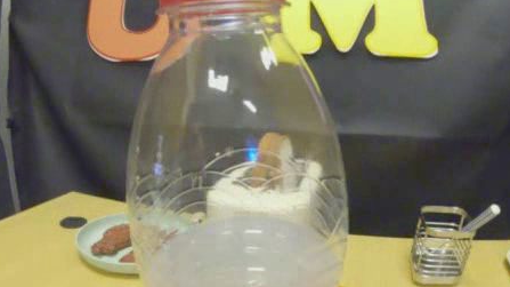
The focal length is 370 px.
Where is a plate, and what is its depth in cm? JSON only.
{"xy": [89, 234], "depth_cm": 58.9}
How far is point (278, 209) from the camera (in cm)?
8.5
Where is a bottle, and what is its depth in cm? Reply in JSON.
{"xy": [236, 172], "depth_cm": 8.3}
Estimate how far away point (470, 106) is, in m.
0.611
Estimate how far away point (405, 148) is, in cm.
65.9
